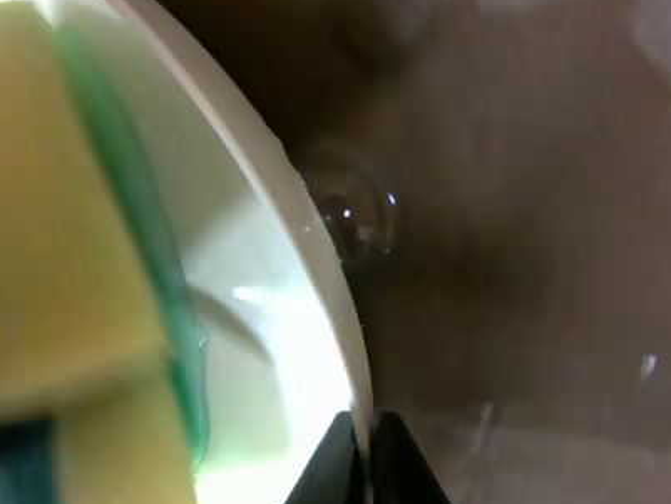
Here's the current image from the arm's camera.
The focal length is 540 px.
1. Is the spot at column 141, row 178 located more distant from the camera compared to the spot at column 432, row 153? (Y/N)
Y
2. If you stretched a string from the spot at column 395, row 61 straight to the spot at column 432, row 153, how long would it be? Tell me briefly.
Just about 0.6 inches.
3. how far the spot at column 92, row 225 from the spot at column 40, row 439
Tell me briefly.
About 1.6 inches.
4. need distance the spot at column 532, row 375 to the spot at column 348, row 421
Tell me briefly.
Looks like 1.3 inches.
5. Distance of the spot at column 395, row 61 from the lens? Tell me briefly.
It's 3.1 inches away.
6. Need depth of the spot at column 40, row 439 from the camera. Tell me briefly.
Estimated at 3.9 inches.
